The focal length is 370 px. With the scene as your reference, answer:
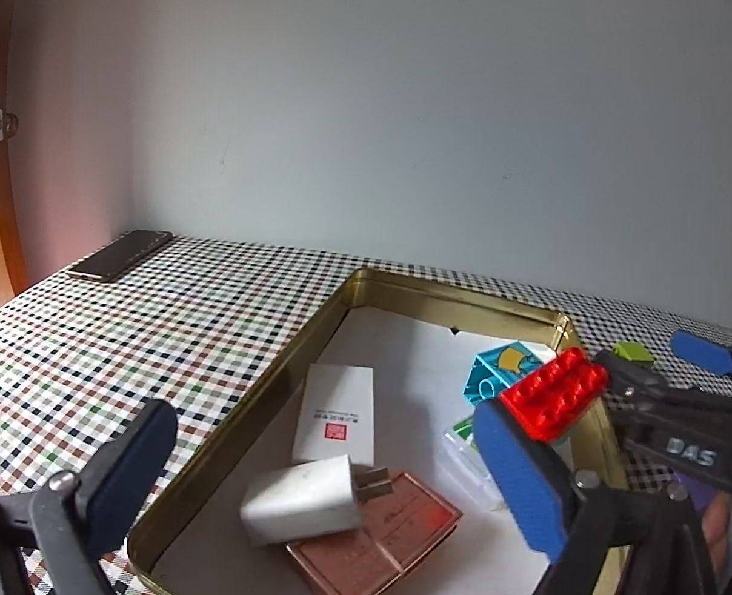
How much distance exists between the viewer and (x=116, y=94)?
1.348ft

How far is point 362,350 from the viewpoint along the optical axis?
30.8 centimetres

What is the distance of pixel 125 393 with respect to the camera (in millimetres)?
228

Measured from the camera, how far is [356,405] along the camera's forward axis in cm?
20.8

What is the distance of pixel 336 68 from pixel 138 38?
0.308 m

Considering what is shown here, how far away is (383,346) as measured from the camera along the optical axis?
0.317 metres

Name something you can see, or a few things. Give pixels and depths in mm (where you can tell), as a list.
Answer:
- red brick (555, 395)
- white charger (300, 500): 133 mm
- gold tin tray (237, 417): 174 mm
- checkered tablecloth (61, 368): 232 mm

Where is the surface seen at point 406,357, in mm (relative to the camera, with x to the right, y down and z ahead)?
(34, 49, 306)

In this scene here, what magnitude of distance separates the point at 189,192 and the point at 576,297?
1.931ft

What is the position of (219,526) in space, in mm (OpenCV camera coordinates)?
(-69, 113, 147)

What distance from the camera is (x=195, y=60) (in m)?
0.392

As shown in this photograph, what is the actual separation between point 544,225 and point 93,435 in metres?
0.538

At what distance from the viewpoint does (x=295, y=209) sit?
1.607 feet

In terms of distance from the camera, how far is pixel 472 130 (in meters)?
0.417

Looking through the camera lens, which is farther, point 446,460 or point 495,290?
point 495,290

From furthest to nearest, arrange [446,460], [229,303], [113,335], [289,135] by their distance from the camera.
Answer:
[289,135], [229,303], [113,335], [446,460]

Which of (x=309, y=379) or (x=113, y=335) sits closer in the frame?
(x=309, y=379)

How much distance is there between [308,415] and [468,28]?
1.475 feet
